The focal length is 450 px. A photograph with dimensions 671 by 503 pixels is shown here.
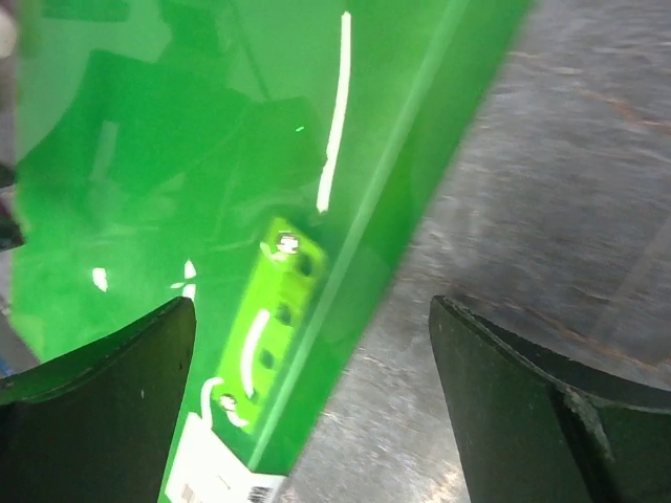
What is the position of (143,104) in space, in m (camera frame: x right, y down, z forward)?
(-0.088, -0.067, 0.202)

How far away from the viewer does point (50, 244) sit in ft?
0.906

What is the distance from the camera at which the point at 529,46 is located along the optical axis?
0.402 ft

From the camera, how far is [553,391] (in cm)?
7.5

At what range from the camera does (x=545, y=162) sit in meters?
0.128

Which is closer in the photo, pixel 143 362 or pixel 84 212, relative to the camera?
pixel 143 362

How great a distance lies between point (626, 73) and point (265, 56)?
112 mm

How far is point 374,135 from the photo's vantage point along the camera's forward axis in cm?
14.9

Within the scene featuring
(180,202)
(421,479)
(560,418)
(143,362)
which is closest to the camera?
(560,418)

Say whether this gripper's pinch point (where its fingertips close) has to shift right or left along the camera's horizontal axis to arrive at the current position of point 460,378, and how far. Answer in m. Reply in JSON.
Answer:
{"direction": "right", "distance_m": 0.040}

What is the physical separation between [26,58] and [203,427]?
0.729 feet

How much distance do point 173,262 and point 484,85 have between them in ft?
0.512

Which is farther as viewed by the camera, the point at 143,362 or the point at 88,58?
the point at 88,58

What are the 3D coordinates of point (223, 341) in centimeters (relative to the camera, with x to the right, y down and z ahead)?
(-5.1, 4.1, 20.4)

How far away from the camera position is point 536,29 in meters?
0.121

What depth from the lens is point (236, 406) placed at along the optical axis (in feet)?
0.683

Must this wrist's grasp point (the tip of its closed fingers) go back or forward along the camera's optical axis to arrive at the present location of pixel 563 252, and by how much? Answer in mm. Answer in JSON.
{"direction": "back", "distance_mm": 18}

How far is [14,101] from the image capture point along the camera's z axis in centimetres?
25.9

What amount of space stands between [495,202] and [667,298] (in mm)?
50

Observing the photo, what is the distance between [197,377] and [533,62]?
0.192m

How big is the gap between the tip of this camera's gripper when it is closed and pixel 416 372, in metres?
0.048

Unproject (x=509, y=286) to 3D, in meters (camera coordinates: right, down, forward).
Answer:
(0.053, 0.011, 0.141)

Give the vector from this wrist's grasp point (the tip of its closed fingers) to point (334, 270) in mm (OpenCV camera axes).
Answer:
(7, -10, 20)

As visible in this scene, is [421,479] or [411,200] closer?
[411,200]

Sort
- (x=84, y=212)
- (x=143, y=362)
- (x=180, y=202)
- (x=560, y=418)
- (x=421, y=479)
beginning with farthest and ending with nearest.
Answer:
1. (x=84, y=212)
2. (x=180, y=202)
3. (x=421, y=479)
4. (x=143, y=362)
5. (x=560, y=418)

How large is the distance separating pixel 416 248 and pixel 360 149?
3.8 cm

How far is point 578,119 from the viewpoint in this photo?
121mm
